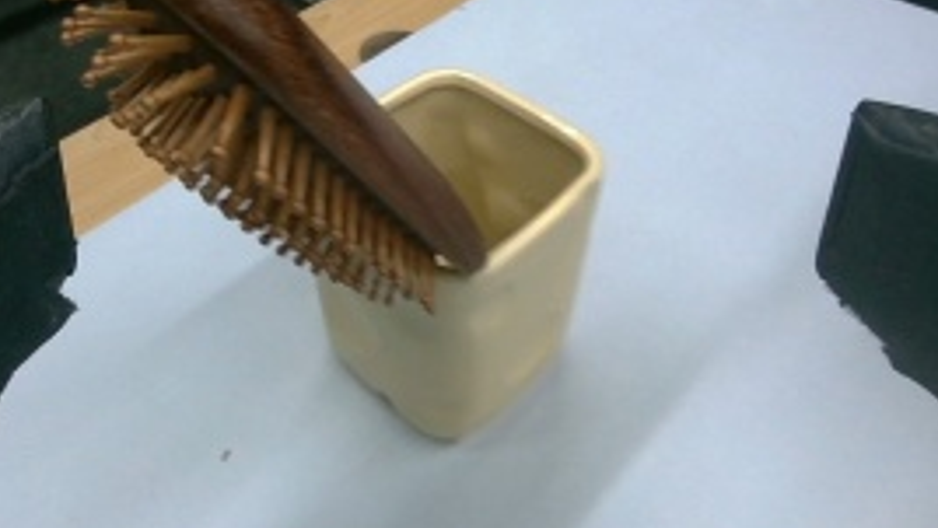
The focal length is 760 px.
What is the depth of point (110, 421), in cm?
30.7
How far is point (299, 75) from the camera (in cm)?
15.4
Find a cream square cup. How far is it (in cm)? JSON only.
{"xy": [449, 361], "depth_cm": 24.6}
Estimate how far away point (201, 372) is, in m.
0.323
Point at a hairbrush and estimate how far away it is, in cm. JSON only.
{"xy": [260, 152], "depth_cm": 15.8}
